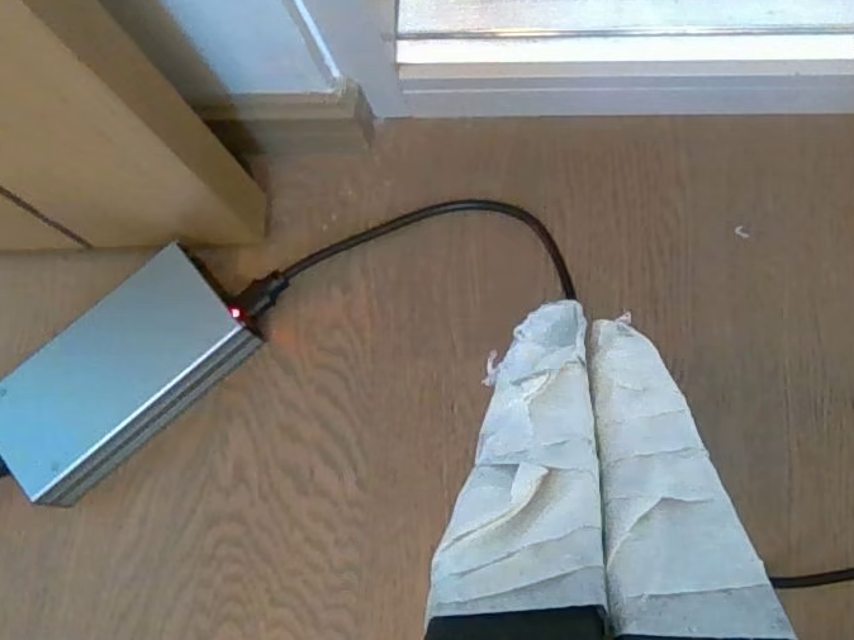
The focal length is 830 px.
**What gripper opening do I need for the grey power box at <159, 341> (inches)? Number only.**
4.5

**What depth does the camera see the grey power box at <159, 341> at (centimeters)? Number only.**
67.7

